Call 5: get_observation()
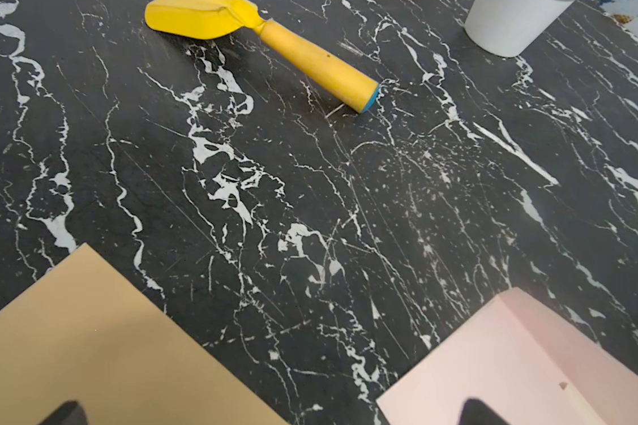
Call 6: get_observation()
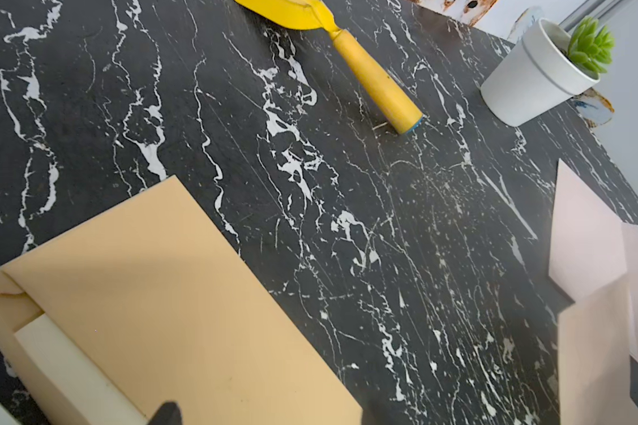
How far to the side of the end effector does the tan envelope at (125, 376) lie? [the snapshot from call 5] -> 6.9 centimetres to the left
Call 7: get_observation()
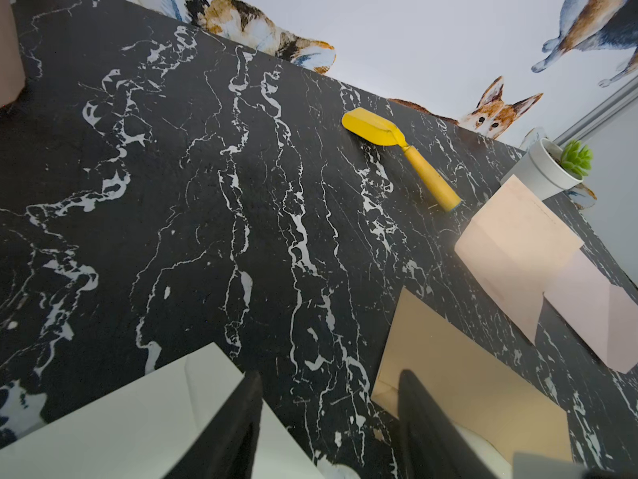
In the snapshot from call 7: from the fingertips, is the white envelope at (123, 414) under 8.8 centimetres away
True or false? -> false
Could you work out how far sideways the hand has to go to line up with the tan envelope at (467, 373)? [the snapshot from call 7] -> 13.1 centimetres to the right
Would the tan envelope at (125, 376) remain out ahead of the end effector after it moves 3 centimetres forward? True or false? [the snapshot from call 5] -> true
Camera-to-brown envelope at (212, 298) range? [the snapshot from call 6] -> 19.5 centimetres
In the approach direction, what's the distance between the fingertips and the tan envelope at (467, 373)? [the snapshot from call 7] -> 11.1 centimetres
